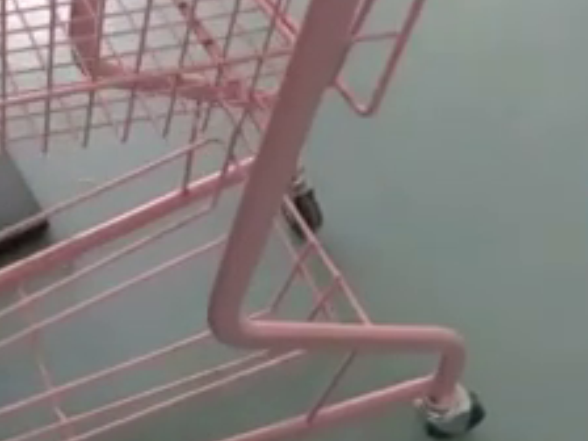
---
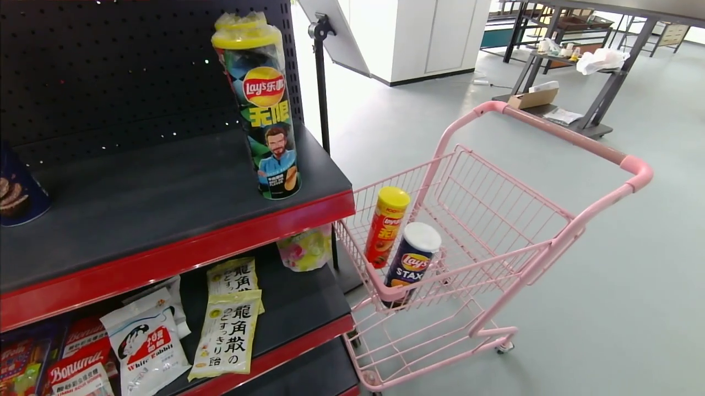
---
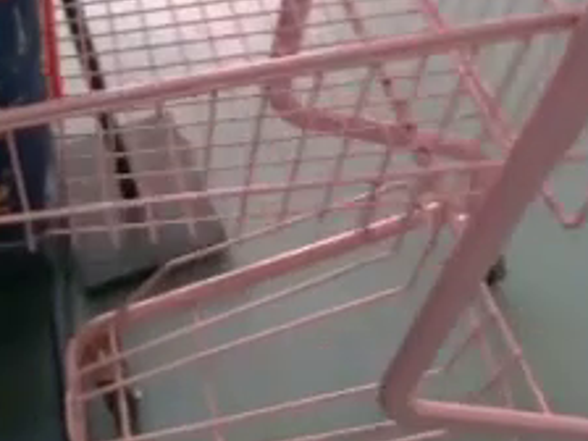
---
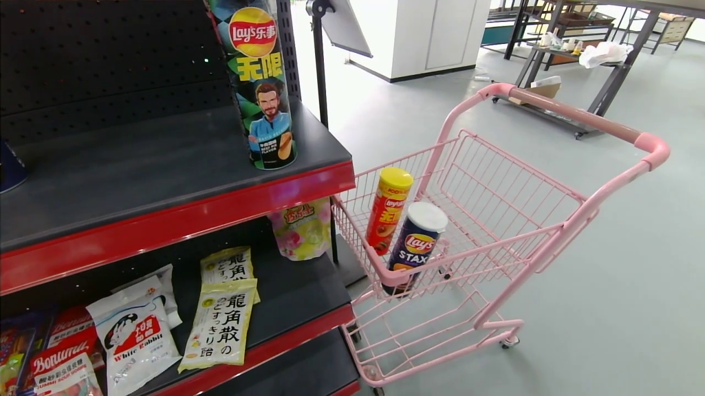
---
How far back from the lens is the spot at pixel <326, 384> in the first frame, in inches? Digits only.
44.7
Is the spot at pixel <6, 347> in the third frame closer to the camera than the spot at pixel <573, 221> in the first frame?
yes
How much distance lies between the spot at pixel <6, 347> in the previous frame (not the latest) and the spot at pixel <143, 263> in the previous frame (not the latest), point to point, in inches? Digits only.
11.1
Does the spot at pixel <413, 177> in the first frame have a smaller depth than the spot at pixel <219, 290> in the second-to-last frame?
no
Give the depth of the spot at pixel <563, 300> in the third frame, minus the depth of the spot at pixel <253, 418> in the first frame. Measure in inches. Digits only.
7.3
